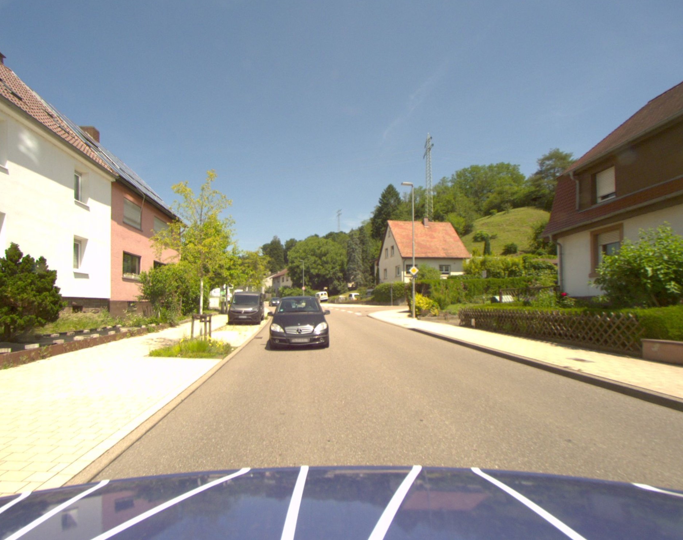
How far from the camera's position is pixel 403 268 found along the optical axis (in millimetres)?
42133

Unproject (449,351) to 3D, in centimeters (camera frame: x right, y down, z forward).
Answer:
(304, 237, 984)

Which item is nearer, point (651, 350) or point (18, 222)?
point (651, 350)

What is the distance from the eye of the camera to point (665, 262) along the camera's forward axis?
767 cm

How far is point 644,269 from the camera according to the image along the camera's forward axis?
7685 mm

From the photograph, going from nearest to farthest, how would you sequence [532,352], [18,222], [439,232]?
[532,352]
[18,222]
[439,232]

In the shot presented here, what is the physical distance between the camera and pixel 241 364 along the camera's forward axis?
7.99 meters

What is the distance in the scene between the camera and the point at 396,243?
43.7 metres

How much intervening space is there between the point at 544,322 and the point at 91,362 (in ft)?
39.2

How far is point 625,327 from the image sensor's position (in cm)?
758

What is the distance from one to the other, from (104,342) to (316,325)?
6.39 m

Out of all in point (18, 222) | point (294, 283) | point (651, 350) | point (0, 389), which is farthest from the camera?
point (294, 283)

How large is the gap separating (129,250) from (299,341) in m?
12.0

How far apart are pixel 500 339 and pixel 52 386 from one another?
11901 mm

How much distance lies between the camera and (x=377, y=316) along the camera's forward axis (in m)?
22.9

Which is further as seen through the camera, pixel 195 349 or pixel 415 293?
pixel 415 293

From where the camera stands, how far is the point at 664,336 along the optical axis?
7019mm

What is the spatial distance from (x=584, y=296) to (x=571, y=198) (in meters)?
4.24

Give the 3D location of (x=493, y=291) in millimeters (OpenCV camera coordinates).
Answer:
(12951, 2021, 30663)

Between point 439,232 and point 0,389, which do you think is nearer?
point 0,389

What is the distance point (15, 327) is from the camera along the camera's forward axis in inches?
278

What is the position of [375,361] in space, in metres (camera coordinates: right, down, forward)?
(0.82, 2.33, 8.43)

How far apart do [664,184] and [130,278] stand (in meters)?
21.3
